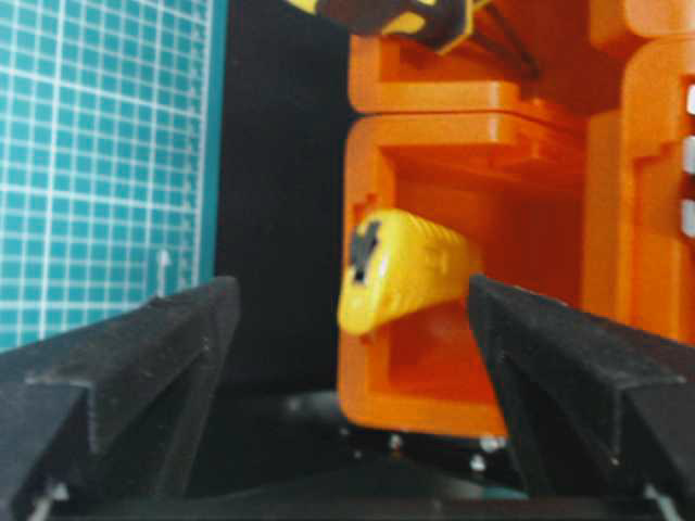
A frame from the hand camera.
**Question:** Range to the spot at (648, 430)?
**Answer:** Approx. 8.2 centimeters

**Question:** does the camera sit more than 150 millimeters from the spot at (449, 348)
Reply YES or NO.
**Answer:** YES

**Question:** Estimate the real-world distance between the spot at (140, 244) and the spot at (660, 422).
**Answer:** Approx. 29.9 centimeters

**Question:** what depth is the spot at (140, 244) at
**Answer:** Approx. 34.6 centimeters

